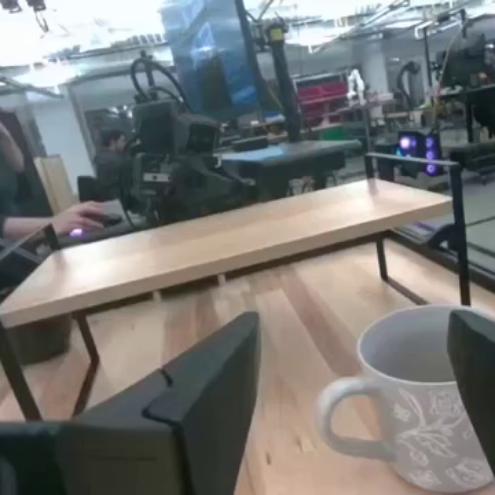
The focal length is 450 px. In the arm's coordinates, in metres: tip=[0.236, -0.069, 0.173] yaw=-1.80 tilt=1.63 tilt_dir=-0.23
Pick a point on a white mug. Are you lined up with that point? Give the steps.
White mug: at (422, 399)
Where the gripper would land if it went straight down: below the picture
Error right in the picture ≈ 0.039 m
Error up in the picture ≈ 0.117 m
Picture right, in the arm's axes = (cos(yaw), sin(yaw)) = (cos(-1.80), sin(-1.80)) = (-0.227, -0.974)
Picture up, in the arm's axes = (-sin(yaw), cos(yaw)) = (0.974, -0.227)
Move = error right * picture right + error up * picture up = 0.039 * (-0.227, -0.974) + 0.117 * (0.974, -0.227) = (0.105, -0.065) m
Goal = tip + move = (0.236, -0.069) + (0.105, -0.065) = (0.341, -0.134) m
Distance to move = sqrt(0.105^2 + (-0.065)^2) = 0.123 m
Lined up (within 0.02 m)? 0.123 >= 0.02, so no
